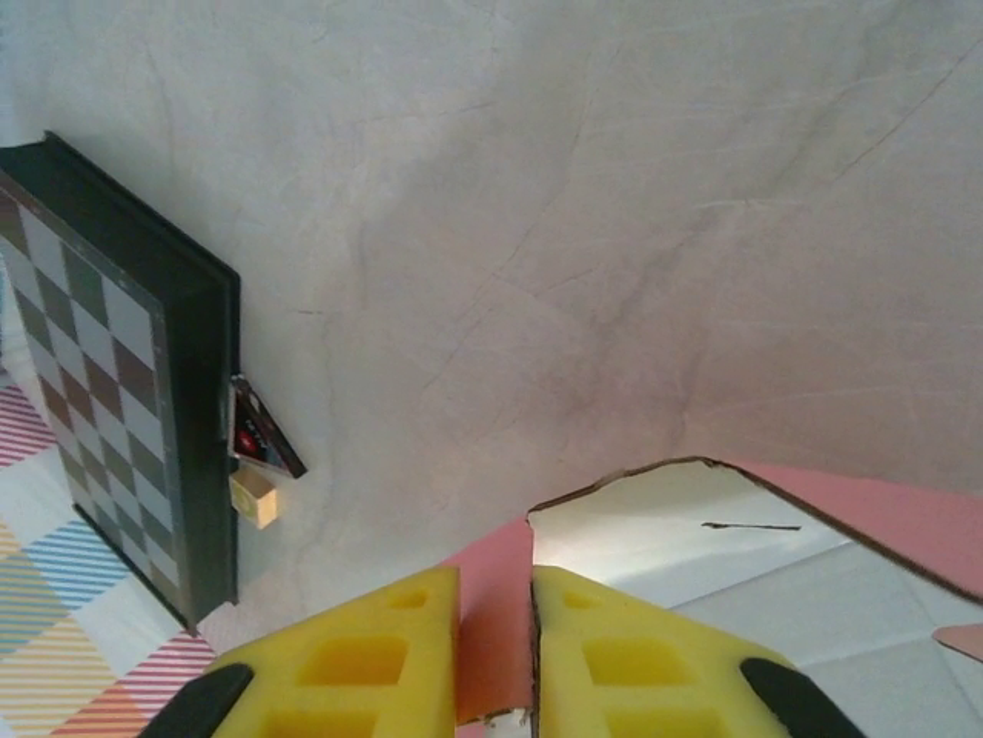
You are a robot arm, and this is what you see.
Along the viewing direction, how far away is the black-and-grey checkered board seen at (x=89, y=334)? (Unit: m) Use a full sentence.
In camera coordinates, the black-and-grey checkered board seen at (x=89, y=334) has a depth of 0.36 m.
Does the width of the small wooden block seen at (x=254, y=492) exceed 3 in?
No
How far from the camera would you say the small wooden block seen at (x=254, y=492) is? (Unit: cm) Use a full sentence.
From the viewpoint of this photo, the small wooden block seen at (x=254, y=492) is 39 cm away.
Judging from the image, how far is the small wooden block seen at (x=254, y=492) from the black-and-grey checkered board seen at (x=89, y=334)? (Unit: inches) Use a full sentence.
The 3D distance between the small wooden block seen at (x=254, y=492) and the black-and-grey checkered board seen at (x=89, y=334) comes to 5 in.
